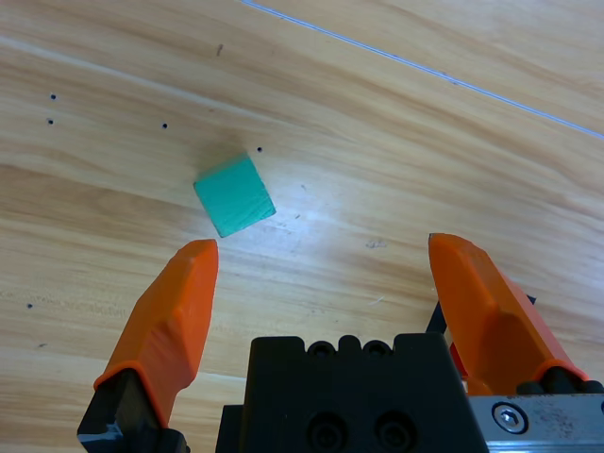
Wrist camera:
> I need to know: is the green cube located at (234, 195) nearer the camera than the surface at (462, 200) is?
yes
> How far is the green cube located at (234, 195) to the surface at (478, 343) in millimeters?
170 mm
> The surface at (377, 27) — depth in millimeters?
259 mm
